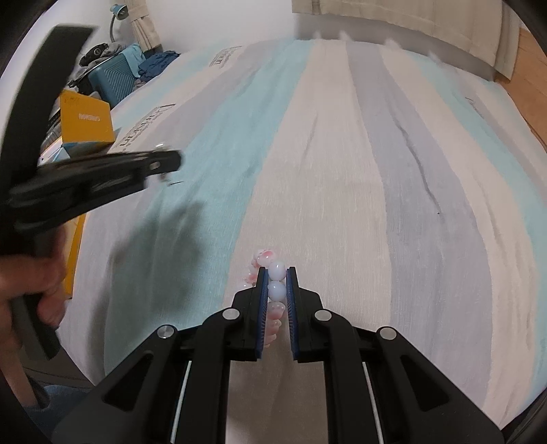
(1) Camera-to-point at <456, 278> range? Tell me briefly.
Solution: Roughly 154mm.
(2) Please tell me whether the point at <274, 295> or the point at <156, 243> is farther from the camera. Tell me briefly.
Solution: My answer is the point at <156, 243>.
(3) Quick one: the point at <434, 115> or the point at <434, 318>, which is farther out from the camera? Tell me briefly.
Solution: The point at <434, 115> sits farther back.
